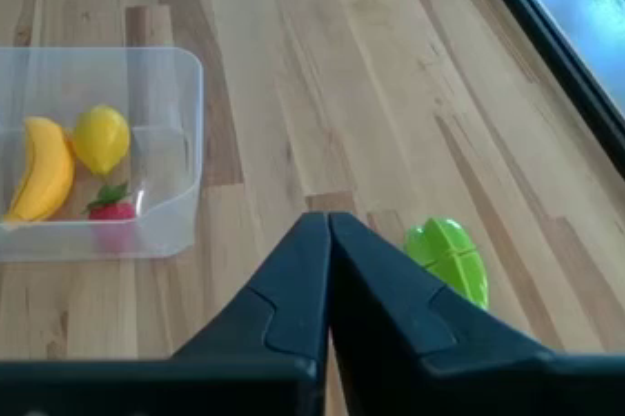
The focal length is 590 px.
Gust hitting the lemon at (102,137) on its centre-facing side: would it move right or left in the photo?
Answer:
left
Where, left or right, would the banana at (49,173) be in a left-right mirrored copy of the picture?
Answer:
right
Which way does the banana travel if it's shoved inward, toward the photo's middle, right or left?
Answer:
right
